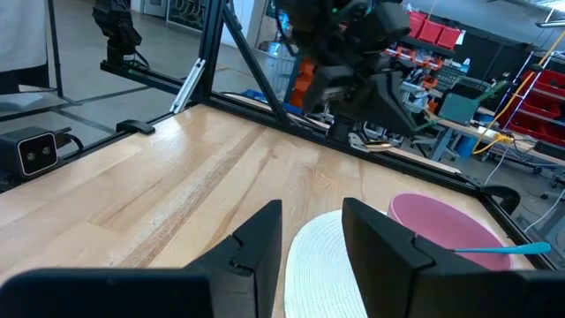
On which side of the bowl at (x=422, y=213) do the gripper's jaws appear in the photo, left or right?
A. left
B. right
A
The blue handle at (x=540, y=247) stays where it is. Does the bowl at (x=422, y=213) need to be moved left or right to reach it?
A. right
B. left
A
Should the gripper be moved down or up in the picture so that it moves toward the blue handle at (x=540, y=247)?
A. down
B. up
A
